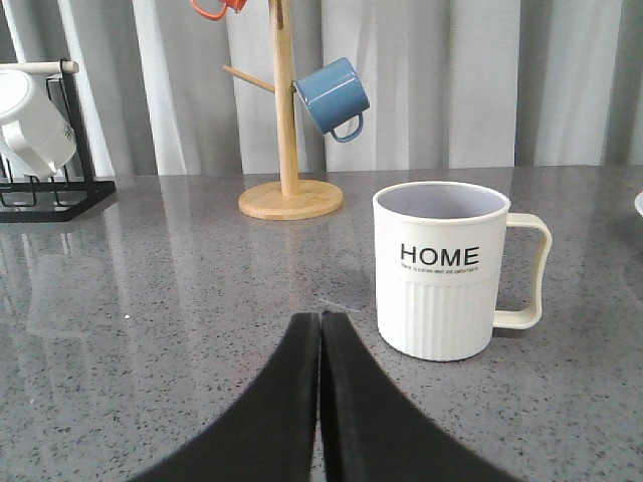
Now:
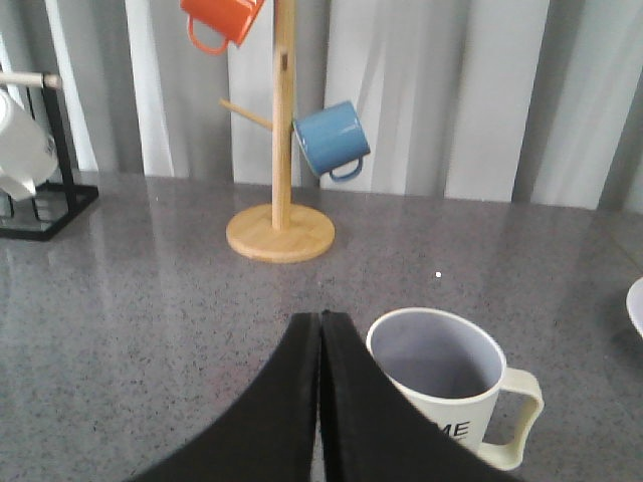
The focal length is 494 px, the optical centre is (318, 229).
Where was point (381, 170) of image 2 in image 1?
[383, 147]
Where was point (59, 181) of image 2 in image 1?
[79, 178]
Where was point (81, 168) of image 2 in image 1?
[99, 174]
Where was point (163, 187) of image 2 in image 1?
[176, 180]
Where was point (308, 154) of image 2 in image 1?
[311, 109]
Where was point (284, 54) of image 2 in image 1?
[280, 16]
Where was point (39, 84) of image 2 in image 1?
[57, 71]
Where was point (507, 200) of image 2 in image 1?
[511, 165]
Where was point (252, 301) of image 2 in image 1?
[266, 245]
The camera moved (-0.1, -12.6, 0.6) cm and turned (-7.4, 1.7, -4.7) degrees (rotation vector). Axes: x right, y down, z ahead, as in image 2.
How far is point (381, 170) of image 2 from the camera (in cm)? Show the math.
Match in image 1: (383, 147)
Lens distortion: small
Corrected for the turn = (383, 147) rotated by (7.4, -1.7, 4.7) degrees = (379, 85)
Shift in y = 85 - 170 = -85 px
Pixels from centre = 85 - 229 = -144 px
Depth = (focal length · move down - pixels from centre · move ahead) / shift = (494 · (-12.6) - (-144) · 0.6) / (-85) = (-6224.4 - (-86.4)) / (-85) = -6138 / (-85) = 72.2 cm
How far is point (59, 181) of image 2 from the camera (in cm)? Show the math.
Match in image 1: (79, 178)
Lens distortion: small
Corrected for the turn = (79, 178) rotated by (7.4, -1.7, 4.7) degrees = (62, 90)
Shift in y = 90 - 181 = -91 px
Pixels from centre = 90 - 229 = -139 px
Depth = (focal length · move down - pixels from centre · move ahead) / shift = (494 · (-12.6) - (-139) · 0.6) / (-91) = (-6224.4 - (-83.4)) / (-91) = -6141 / (-91) = 67.5 cm
